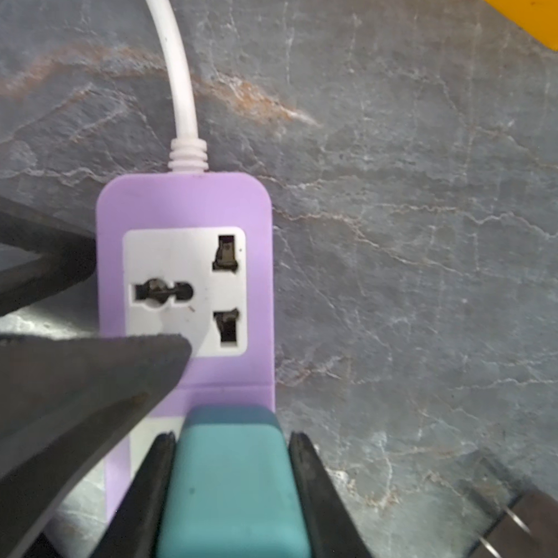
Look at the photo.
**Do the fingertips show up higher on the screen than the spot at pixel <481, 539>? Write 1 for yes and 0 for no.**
1

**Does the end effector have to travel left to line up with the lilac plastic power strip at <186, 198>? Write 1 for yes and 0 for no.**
1

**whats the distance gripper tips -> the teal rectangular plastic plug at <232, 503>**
2.9 centimetres

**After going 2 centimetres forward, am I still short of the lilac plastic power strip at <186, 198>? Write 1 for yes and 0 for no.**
1

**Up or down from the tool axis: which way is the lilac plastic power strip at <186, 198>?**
up

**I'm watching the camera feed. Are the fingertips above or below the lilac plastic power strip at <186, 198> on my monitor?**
below

